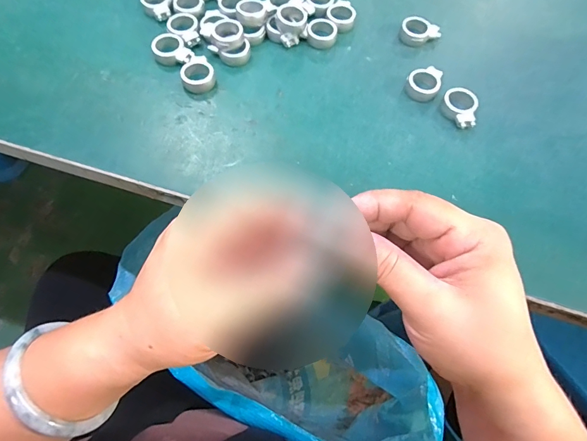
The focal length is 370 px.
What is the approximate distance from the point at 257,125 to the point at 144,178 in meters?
0.092

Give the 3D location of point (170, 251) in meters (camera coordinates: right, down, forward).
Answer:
(-0.060, 0.015, 0.181)

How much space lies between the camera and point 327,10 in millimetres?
329

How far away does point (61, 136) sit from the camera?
27.1cm

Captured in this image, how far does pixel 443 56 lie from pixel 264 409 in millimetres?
346

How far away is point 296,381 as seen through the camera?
0.704m

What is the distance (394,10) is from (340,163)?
0.182 m

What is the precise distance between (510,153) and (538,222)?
0.186 ft

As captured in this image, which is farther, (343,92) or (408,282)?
(343,92)

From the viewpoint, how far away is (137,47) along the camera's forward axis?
0.314m

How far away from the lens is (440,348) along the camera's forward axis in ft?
0.557

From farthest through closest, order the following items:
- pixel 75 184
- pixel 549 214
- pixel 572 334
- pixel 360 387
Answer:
pixel 75 184 > pixel 360 387 > pixel 572 334 > pixel 549 214

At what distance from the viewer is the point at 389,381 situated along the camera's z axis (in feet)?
1.321

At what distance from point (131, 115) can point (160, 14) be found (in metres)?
0.108

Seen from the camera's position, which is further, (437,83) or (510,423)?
(437,83)

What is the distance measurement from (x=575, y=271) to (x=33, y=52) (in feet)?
1.432

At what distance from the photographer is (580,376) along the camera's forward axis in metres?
0.451

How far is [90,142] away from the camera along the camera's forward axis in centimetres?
27.0

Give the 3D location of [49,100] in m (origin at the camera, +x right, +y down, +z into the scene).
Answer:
(-0.186, -0.091, 0.285)

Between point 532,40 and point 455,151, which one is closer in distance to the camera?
point 455,151

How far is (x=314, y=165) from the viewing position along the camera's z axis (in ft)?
0.876

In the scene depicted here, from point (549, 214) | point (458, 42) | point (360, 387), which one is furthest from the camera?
point (360, 387)

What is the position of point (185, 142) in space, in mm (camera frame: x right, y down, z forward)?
(-79, -57, 273)
